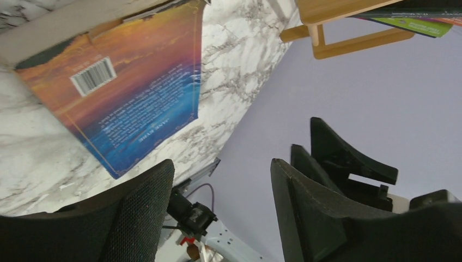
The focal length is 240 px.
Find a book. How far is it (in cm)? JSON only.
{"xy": [114, 79], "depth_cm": 19.2}
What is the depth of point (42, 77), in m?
0.144
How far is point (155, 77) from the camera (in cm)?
23.2
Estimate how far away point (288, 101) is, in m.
0.808
